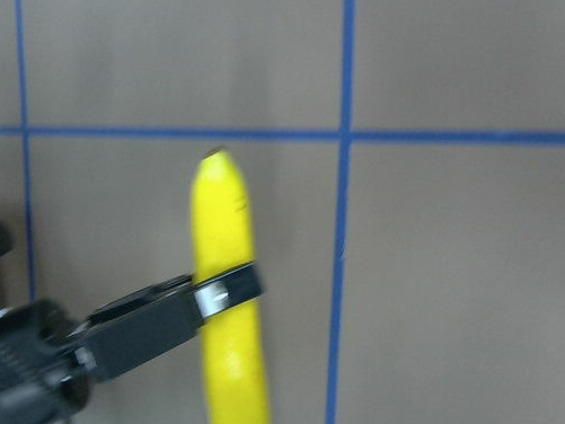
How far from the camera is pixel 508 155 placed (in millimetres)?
396

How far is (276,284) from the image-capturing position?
46.8 cm

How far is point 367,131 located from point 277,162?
0.08 metres

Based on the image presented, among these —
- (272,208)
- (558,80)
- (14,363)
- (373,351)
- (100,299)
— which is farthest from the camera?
(100,299)

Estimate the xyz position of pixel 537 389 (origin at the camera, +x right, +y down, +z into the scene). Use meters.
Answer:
(0.193, 0.135, 0.390)

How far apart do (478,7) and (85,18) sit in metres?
0.39

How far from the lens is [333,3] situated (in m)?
0.45

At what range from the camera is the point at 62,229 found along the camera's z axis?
56.2 cm

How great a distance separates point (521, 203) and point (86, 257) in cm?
42.2

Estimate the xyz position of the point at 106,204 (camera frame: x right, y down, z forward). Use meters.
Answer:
(-0.182, -0.007, 0.540)

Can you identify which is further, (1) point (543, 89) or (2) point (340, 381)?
(2) point (340, 381)

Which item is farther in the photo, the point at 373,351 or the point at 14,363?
the point at 373,351

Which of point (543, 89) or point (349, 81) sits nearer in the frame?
point (543, 89)

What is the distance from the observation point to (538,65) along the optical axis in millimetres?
387

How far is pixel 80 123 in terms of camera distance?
1.806 feet

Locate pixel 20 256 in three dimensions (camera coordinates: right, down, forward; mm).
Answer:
(-293, 50, 584)

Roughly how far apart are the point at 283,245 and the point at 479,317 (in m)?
0.17

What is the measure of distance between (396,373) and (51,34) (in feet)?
1.61

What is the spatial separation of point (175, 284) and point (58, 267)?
30.3cm

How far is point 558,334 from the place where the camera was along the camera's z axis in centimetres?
38.4

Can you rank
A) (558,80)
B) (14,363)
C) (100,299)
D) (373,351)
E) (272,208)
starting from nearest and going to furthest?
(14,363)
(558,80)
(373,351)
(272,208)
(100,299)

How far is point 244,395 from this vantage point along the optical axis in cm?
34.5

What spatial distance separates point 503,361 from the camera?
1.307ft
